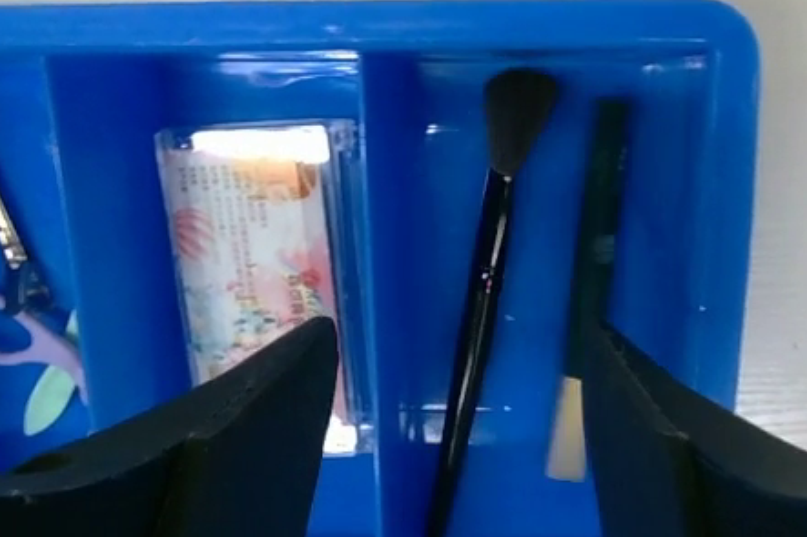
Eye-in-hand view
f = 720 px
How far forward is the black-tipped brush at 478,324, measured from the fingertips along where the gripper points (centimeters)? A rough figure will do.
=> 6 centimeters.
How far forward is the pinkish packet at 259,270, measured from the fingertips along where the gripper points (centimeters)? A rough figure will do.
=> 6 centimeters.
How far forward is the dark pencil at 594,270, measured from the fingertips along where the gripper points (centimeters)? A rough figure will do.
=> 7 centimeters.
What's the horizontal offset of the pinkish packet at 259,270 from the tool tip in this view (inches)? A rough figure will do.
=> 3 inches left.
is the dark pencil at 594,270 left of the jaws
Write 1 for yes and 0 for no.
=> 0
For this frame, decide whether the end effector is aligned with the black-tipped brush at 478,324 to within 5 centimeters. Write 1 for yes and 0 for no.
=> 0
